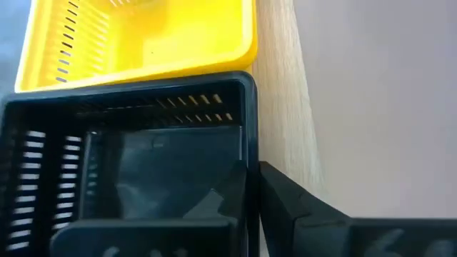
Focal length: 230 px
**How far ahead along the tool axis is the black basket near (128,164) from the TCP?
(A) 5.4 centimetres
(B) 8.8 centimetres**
A

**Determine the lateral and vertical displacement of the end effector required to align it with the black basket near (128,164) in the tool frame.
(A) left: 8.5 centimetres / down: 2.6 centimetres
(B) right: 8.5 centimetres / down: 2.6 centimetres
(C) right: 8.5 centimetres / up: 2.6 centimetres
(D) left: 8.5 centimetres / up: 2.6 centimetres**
A

